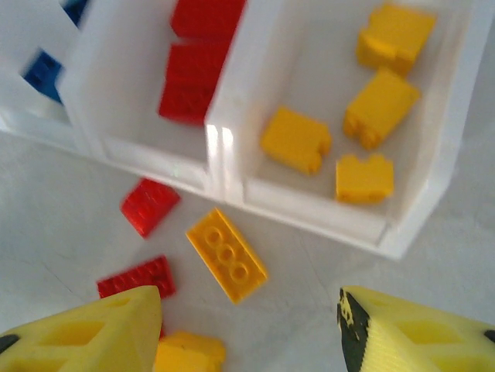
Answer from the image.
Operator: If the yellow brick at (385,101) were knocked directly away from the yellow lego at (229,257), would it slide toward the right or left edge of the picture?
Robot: Right
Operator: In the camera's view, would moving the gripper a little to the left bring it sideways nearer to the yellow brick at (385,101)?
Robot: No
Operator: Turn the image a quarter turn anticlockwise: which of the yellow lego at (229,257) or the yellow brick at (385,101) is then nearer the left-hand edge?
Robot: The yellow brick
